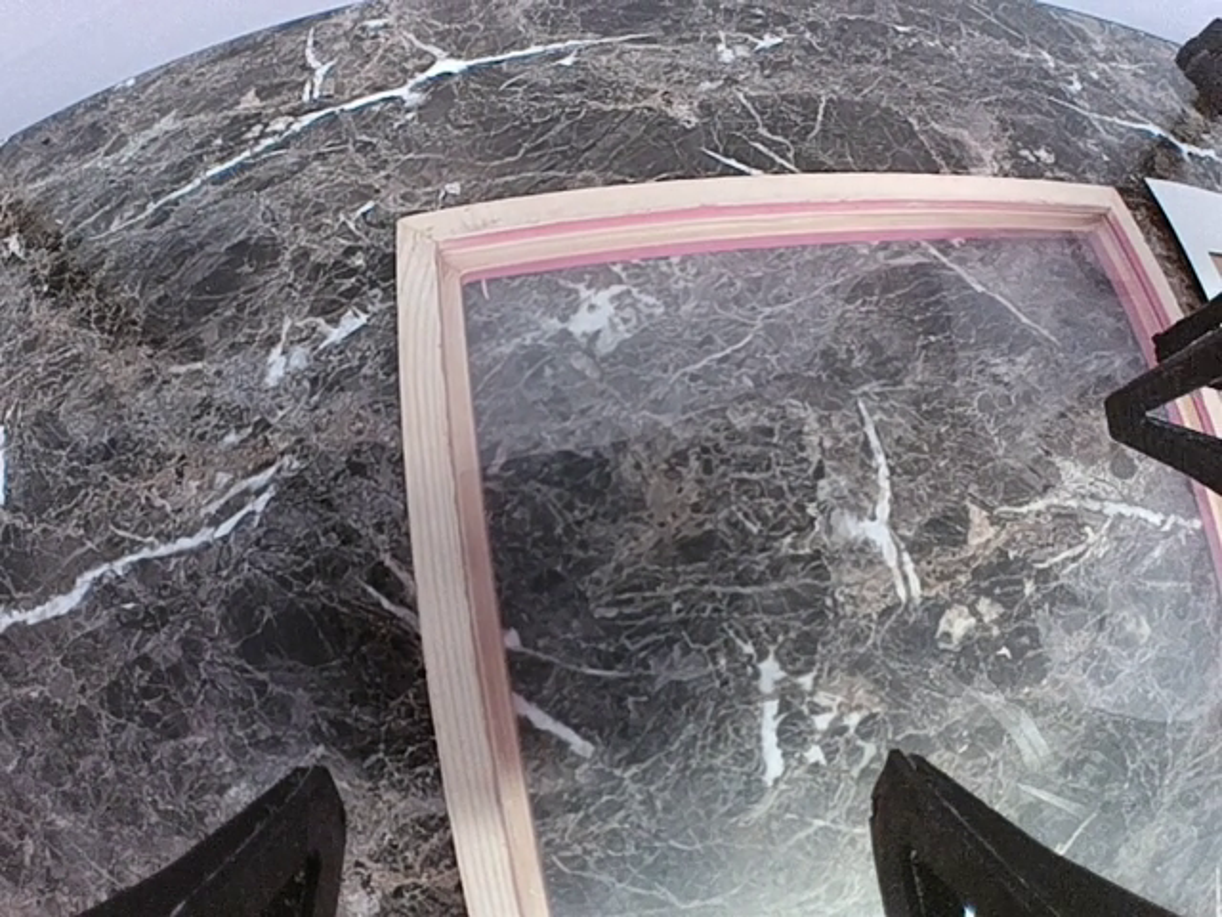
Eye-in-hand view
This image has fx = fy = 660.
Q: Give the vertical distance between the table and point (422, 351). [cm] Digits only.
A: 2.1
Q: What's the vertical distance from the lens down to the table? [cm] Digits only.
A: 19.4
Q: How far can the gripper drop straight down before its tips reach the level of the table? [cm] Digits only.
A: 8.9
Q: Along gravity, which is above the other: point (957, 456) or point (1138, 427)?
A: point (1138, 427)
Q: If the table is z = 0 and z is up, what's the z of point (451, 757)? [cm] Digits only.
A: 2.0
